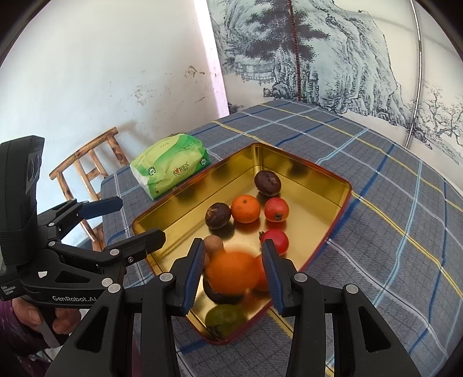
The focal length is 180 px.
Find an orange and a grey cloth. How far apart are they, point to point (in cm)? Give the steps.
Orange: at (245, 206), depth ≈ 21.7 cm
Grey cloth: at (373, 244), depth ≈ 17.4 cm
Gap in the image plane ≈ 17.8 cm
Depth gap = 21.7 − 17.4 = 4.3 cm
Straight-line distance = √(gap in the image plane² + depth gap²) = √(17.8² + 4.3²) = 18.3 cm
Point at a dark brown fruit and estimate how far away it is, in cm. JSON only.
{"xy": [267, 182], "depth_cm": 24.3}
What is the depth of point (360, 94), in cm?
43.8
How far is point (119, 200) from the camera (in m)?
0.185
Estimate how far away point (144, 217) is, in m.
0.205
